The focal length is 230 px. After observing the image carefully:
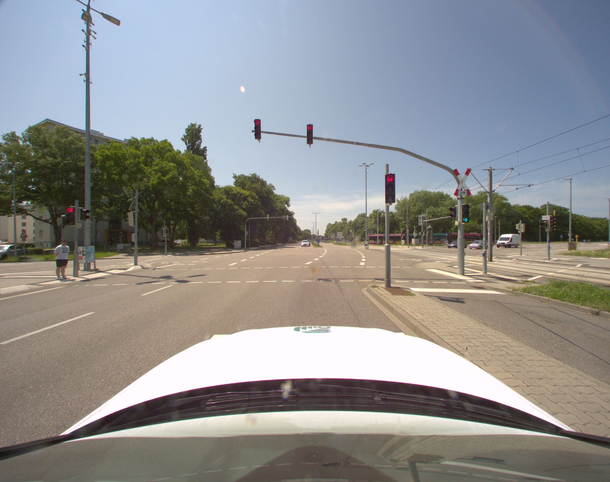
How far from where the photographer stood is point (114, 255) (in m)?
27.0

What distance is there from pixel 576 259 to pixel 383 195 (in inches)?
881

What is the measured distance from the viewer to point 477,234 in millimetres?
67001

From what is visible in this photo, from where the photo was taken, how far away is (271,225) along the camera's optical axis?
69542 millimetres

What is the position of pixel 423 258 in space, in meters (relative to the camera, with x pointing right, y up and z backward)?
(10.05, -1.62, -20.06)

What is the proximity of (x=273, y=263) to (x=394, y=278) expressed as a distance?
848 cm

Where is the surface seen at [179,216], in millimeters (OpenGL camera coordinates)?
(-21636, 3771, -38129)

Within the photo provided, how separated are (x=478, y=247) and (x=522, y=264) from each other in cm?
2722

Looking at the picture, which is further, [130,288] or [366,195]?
[366,195]

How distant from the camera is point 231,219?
126ft

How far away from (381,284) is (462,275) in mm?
5487

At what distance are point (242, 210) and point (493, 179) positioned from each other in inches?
1463

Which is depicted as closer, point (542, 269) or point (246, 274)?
point (246, 274)

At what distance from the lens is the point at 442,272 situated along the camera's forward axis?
36.0ft

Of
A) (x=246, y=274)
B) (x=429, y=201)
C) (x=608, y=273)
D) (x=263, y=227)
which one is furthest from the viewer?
(x=429, y=201)

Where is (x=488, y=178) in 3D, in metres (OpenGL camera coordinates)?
(13.88, 4.66, -17.64)

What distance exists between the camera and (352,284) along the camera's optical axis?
7.61m

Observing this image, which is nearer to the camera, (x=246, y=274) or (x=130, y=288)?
(x=130, y=288)

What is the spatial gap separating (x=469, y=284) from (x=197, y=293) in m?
9.14

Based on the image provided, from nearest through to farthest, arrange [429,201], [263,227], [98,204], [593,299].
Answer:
1. [593,299]
2. [98,204]
3. [263,227]
4. [429,201]

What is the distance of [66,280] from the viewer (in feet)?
31.3

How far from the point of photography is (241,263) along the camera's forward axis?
15.8m

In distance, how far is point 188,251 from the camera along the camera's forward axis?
3316 centimetres
